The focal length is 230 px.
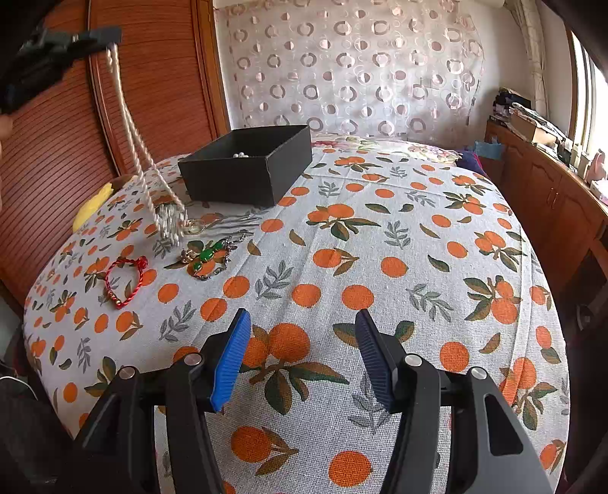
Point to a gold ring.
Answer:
(196, 227)

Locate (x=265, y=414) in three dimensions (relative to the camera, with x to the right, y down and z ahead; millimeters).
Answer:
(-20, 83, 102)

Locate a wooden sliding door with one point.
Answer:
[57,133]

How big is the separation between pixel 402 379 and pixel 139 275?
0.225 m

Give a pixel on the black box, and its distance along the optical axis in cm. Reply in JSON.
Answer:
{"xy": [249, 171], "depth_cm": 21.5}

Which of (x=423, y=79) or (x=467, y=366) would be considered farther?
(x=423, y=79)

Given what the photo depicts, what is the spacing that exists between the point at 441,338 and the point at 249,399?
12.0 centimetres

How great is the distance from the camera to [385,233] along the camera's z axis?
7.71 inches

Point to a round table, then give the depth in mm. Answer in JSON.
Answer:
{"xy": [418, 266], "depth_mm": 165}

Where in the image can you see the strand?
(133, 127)

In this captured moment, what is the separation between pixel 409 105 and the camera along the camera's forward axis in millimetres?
1528

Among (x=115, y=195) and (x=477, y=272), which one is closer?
(x=477, y=272)

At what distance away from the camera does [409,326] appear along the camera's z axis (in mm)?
131

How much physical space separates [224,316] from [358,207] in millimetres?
161

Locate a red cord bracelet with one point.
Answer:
[124, 279]

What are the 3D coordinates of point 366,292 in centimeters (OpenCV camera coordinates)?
(4.4, 2.5, 15.4)

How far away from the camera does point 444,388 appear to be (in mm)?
61

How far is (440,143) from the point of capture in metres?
1.640

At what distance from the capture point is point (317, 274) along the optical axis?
16.9cm

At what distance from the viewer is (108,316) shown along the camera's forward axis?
5.95 inches

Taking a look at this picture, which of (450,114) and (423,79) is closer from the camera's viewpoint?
(423,79)

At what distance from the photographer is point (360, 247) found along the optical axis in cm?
18.5

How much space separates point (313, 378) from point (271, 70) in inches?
92.19
